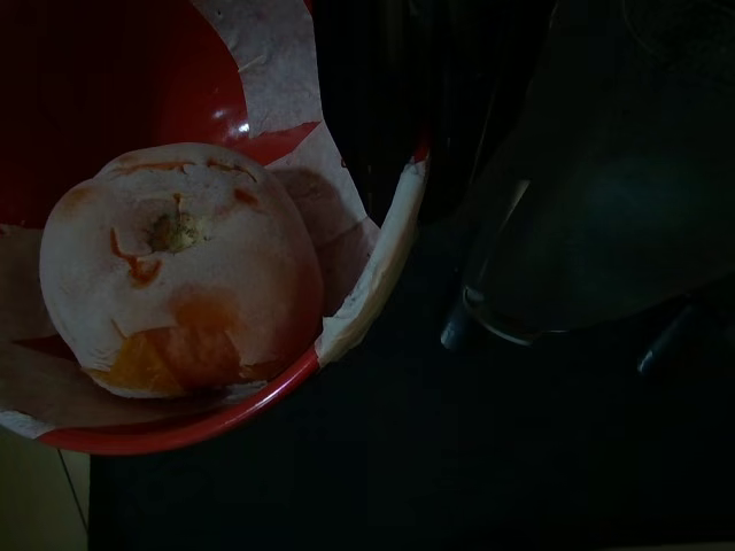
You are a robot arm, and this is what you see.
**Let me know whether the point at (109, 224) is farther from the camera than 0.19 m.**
no

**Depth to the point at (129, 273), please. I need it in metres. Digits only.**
0.113

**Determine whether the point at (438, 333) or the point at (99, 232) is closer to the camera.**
point at (99, 232)

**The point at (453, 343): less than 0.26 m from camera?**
no

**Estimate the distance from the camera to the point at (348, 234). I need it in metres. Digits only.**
0.101

